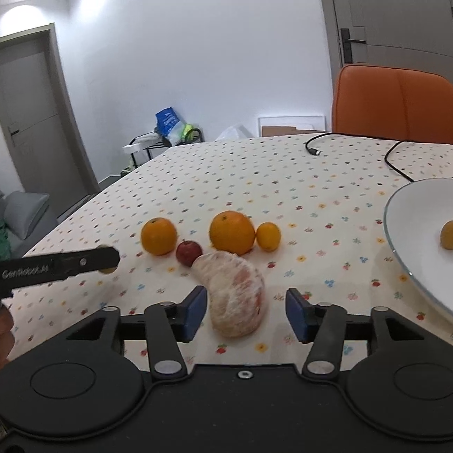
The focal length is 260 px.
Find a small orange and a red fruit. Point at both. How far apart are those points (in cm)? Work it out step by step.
Small orange: at (268, 236), depth ~ 23.1 cm
Red fruit: at (189, 253), depth ~ 23.1 cm
Offset in the image plane ~ 7.2 cm
Depth offset = 23.1 - 23.1 = 0.0 cm
Straight-line distance = sqrt(offset in the image plane**2 + depth offset**2) = sqrt(7.2**2 + 0.0**2) = 7.2 cm
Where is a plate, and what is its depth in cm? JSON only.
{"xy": [408, 223], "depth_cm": 20.2}
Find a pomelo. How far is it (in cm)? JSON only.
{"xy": [234, 293], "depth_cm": 16.6}
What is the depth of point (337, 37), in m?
1.190
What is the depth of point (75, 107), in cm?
211.2
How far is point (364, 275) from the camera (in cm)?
19.5
